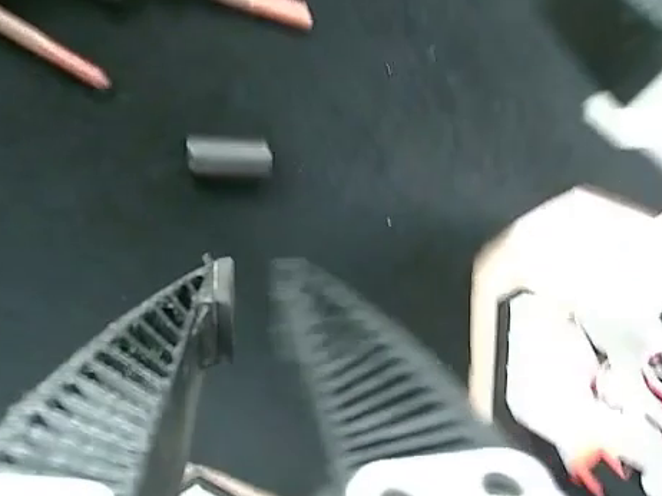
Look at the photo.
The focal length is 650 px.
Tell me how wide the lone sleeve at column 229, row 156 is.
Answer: 2 centimeters
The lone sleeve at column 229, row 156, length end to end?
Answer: 4 centimeters
